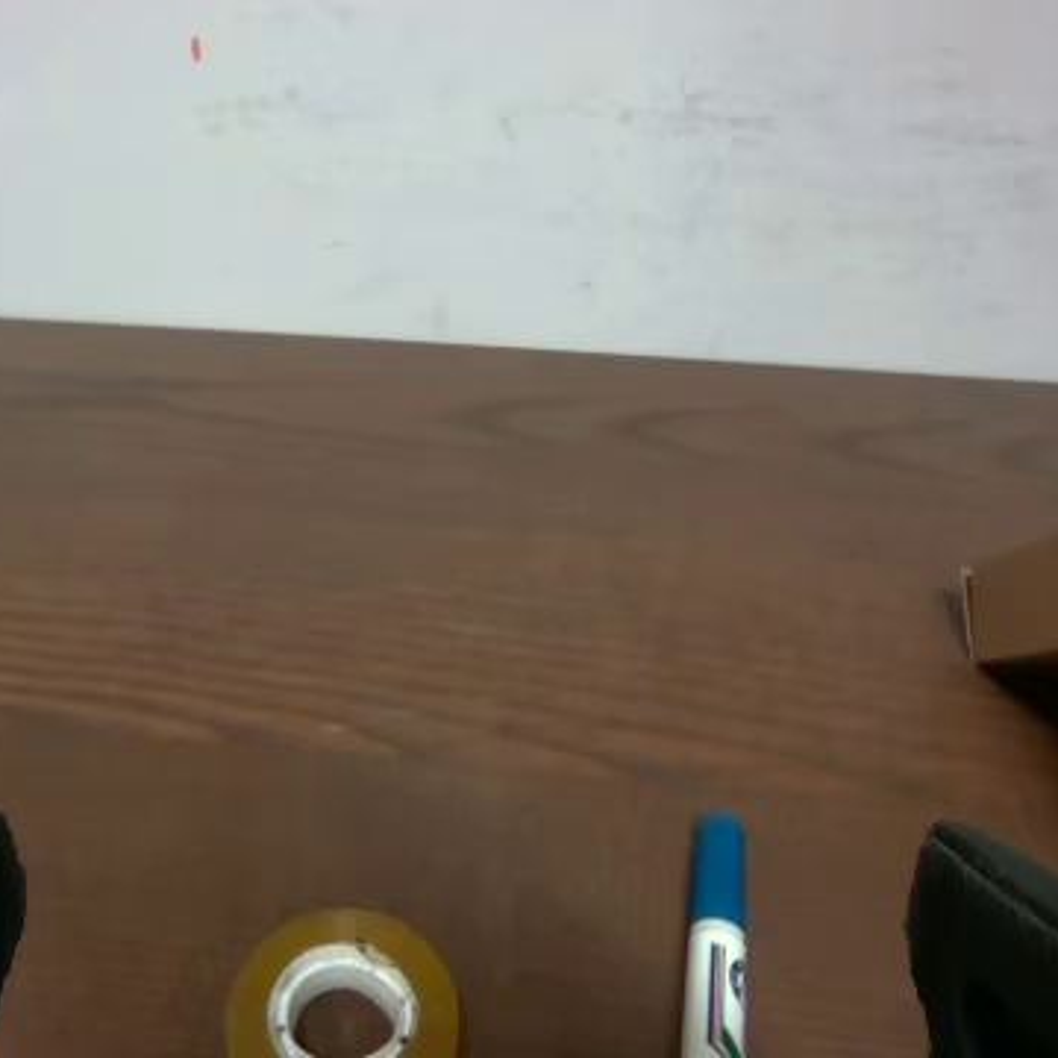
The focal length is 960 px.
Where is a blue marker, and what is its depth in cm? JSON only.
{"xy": [715, 944], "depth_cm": 24.6}
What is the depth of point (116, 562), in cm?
40.7
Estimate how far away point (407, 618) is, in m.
0.380
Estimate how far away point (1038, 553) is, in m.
0.327
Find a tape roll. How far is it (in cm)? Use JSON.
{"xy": [348, 950], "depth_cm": 23.9}
